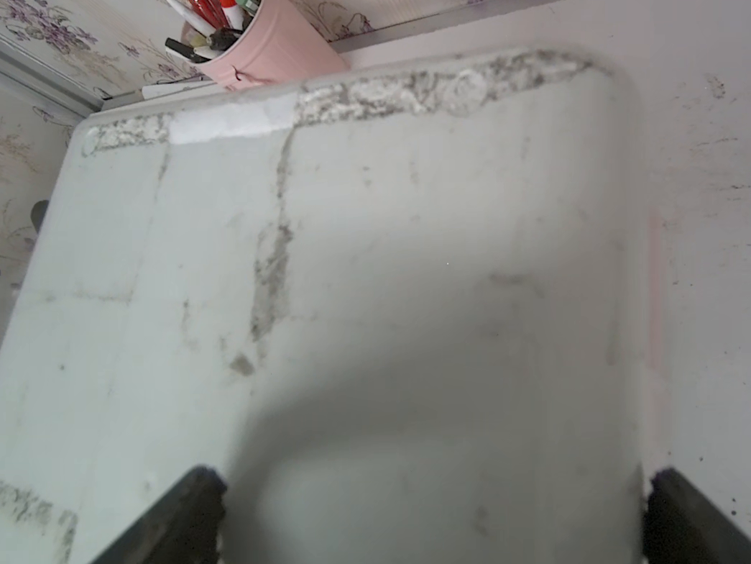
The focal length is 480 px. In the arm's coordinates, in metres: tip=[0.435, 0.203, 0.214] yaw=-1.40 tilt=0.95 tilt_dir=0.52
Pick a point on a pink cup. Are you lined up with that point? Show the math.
Pink cup: pixel (278, 52)
Where the gripper would land if lowered vertically: (427, 496)
Gap right in the picture ≈ -0.193 m
Gap up in the picture ≈ 0.274 m
Picture right, in the arm's axes = (cos(yaw), sin(yaw)) = (cos(-1.40), sin(-1.40)) = (0.170, -0.985)
Picture up, in the arm's axes = (-sin(yaw), cos(yaw)) = (0.985, 0.170)
Move = gap right · picture right + gap up · picture up = -0.193 · (0.170, -0.985) + 0.274 · (0.985, 0.170) = (0.237, 0.237) m
New position = tip + move = (0.435, 0.203) + (0.237, 0.237) = (0.672, 0.440) m
Distance to move = √(0.237² + 0.237²) = 0.335 m
Lined up (within 0.02 m)? 0.335 ≥ 0.02, so no
